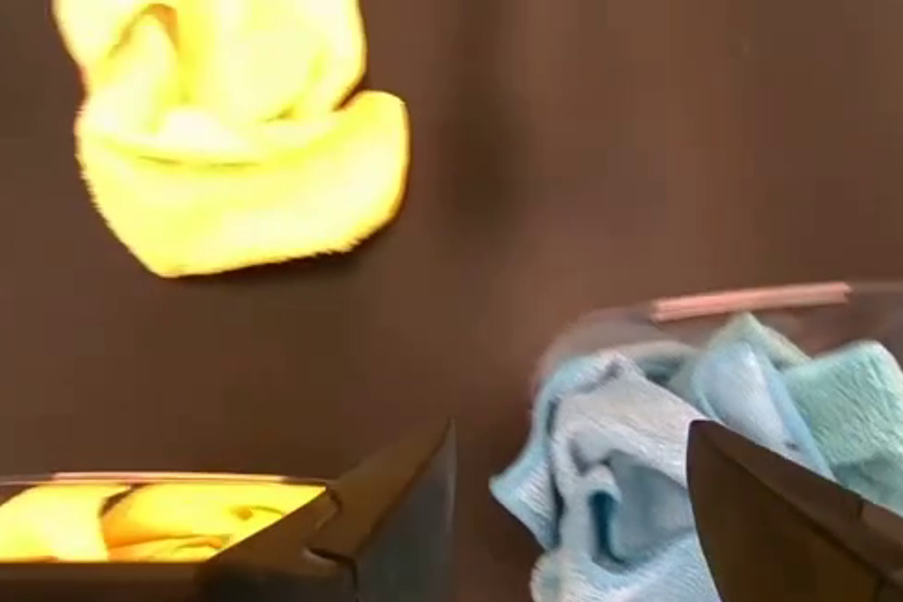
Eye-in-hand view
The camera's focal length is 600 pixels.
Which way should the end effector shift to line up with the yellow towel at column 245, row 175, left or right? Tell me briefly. Easy: left.
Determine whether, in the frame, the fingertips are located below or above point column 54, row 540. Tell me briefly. In the frame, the fingertips are above point column 54, row 540.
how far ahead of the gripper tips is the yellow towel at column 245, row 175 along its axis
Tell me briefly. Around 18.9 centimeters to go.
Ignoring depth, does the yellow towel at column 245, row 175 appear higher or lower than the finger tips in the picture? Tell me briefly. In the picture, the yellow towel at column 245, row 175 appears higher than the finger tips.
